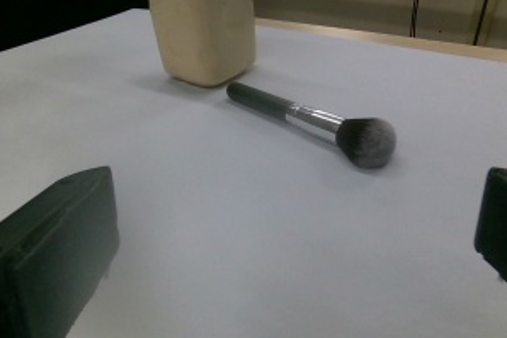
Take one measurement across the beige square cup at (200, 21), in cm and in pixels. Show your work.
Real span: about 9.5 cm
Edge pixels: (155, 30), (252, 11)
Span in the image = sqrt((252 - 155)^2 + (30 - 11)^2) = 99 px
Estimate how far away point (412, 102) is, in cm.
31.7
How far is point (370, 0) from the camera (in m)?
1.447
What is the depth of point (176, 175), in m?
0.258
